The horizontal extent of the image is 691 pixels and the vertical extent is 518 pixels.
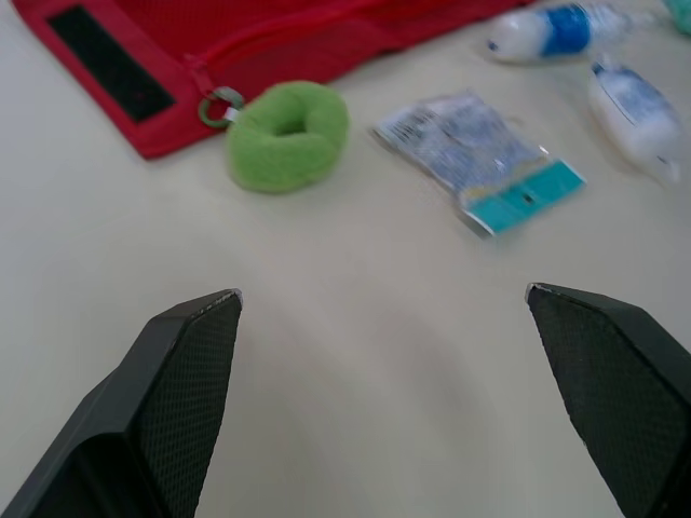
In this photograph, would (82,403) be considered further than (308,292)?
No

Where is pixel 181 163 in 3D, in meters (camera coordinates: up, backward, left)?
(0.045, -0.195, 0.077)

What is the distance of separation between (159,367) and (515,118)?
9.54 inches

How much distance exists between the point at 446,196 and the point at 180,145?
4.99 inches

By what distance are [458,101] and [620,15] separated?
13.1 cm

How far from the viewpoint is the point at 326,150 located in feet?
0.609

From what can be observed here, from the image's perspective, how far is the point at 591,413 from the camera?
0.077 metres

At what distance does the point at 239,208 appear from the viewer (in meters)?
0.183

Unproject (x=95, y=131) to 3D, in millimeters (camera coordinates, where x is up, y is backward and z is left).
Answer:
(64, -203, 123)

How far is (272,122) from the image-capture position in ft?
0.624

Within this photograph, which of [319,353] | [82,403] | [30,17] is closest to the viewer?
[82,403]

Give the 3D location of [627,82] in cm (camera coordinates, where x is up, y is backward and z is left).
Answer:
(9.3, -21.5, -14.5)

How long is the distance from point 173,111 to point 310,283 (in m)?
0.112

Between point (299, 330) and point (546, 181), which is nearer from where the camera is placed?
point (299, 330)

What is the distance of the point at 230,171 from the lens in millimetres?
196

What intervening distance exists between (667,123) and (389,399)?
0.196m

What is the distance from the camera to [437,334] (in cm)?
15.3

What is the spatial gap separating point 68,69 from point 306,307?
188mm

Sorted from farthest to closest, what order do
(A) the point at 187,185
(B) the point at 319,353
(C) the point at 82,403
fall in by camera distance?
(A) the point at 187,185 → (B) the point at 319,353 → (C) the point at 82,403

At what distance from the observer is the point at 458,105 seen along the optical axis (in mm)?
236

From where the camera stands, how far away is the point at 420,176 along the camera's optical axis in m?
0.208

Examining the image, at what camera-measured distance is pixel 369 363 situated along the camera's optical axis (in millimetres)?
144
